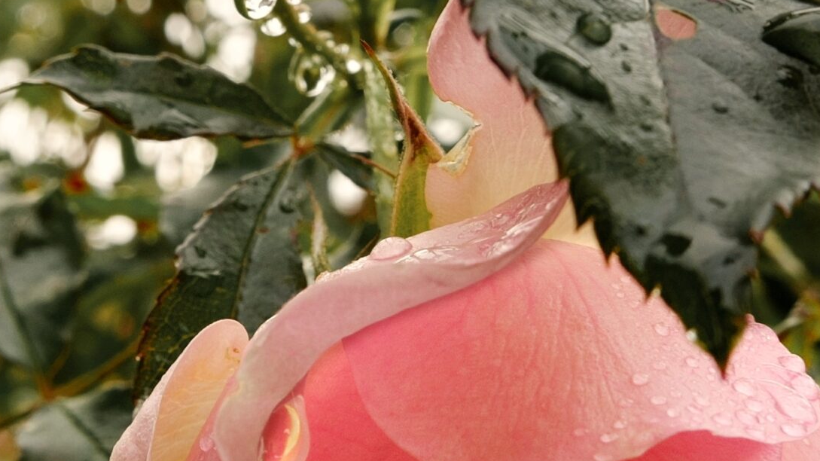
Q1. The wet leaf @ (x=656, y=16) is how far from the camera (centimetres)? Tell me briefly.
A1. Close to 13.5 centimeters.

Q2. The pink petal @ (x=566, y=377) is how far from the camera (centimetres)? Tell me briefly.
A2. Close to 14.7 centimeters.

Q3. The surface at (x=254, y=122) is how far from the camera (centimetres)? Tell me briefly.
A3. Close to 20.8 centimeters.

